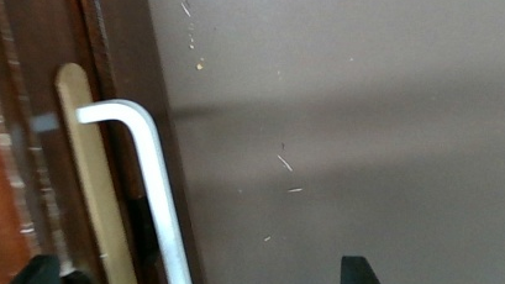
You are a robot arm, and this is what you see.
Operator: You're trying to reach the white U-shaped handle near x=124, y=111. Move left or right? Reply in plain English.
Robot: Confirmed: left.
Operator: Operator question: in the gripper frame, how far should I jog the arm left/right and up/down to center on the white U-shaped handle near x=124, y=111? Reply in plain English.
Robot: It's 3.7 cm to the left and 4.7 cm up in the gripper's frame.
